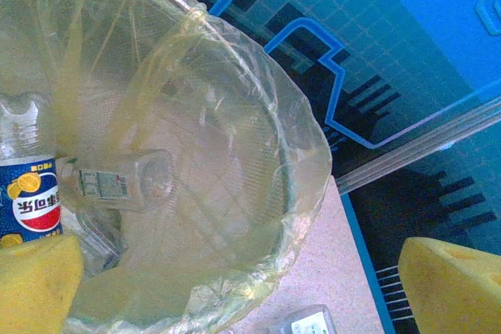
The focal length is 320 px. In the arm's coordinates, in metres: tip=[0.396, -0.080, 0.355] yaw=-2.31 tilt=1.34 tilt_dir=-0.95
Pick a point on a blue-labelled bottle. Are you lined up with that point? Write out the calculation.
Blue-labelled bottle: pixel (14, 139)
Where the gripper would land if lowered straight down: (124, 307)
Offset right in the picture: about -0.073 m
Offset up in the picture: about 0.147 m
Picture right, in the arm's axes = (cos(yaw), sin(yaw)) = (cos(-2.31), sin(-2.31)) = (-0.674, -0.739)
Picture up, in the arm's axes = (-sin(yaw), cos(yaw)) = (0.739, -0.674)
Move = offset right * picture right + offset up * picture up = -0.073 * (-0.674, -0.739) + 0.147 * (0.739, -0.674) = (0.158, -0.045) m
Goal = tip + move = (0.396, -0.080) + (0.158, -0.045) = (0.554, -0.125) m
Length of the move = sqrt(0.158^2 + (-0.045)^2) = 0.164 m
Lined up (within 0.02 m)? 0.164 >= 0.02, so no
